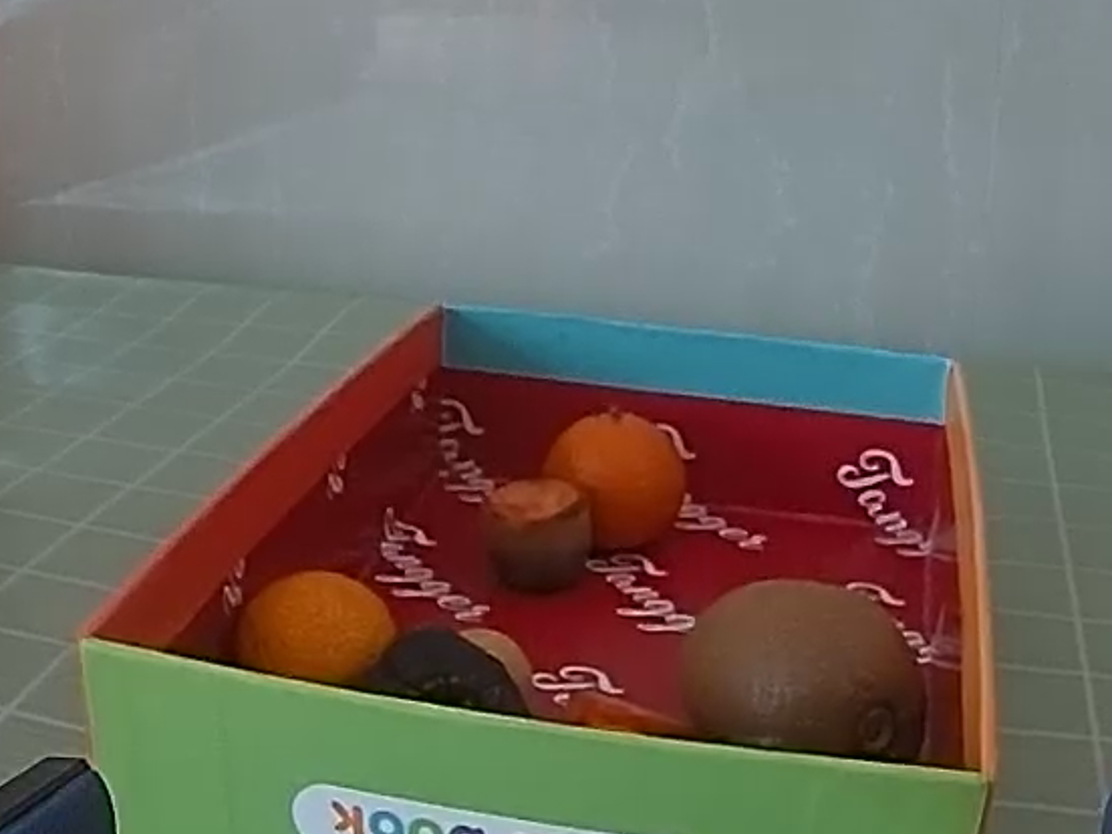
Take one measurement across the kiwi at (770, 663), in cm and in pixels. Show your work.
Real size ≈ 5.1 cm
Edges: (681, 656), (924, 676)
Size in the image = sqrt((924 - 681)^2 + (676 - 656)^2) = 244 px
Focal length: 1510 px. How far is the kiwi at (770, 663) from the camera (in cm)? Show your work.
Depth = focal length * real size / size in the image = 1510 * 5.1 / 244 = 31.6 cm
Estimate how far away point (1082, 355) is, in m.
0.658
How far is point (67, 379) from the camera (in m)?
0.555
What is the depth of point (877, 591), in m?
0.426
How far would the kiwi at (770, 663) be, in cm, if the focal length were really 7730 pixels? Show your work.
Depth = focal length * real size / size in the image = 7730 * 5.1 / 244 = 161.6 cm
